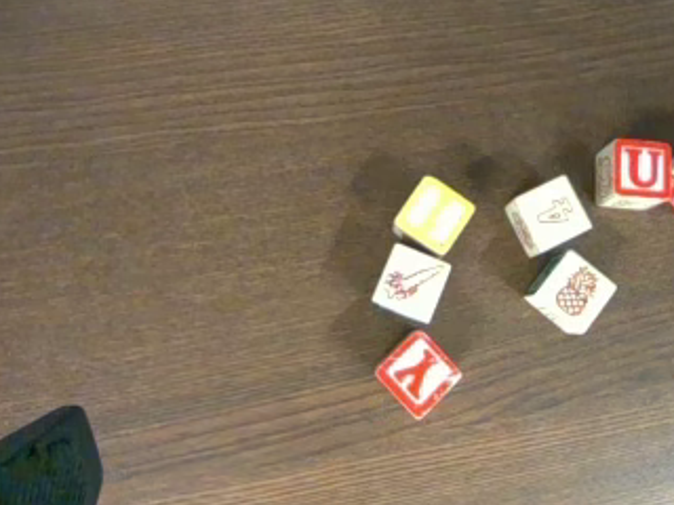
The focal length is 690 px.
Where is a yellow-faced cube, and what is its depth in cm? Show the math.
Location: (432, 217)
Edges: (417, 242), (452, 189)
Apparent size = √((452 − 417)² + (242 − 189)²) = 64 px
True size ≈ 3.1 cm
Distance from the camera = focal length × true size ÷ apparent size = 690 × 3.1 ÷ 64 = 33.4 cm
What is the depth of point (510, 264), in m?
0.368
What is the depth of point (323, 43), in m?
0.385
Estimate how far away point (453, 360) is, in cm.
35.5
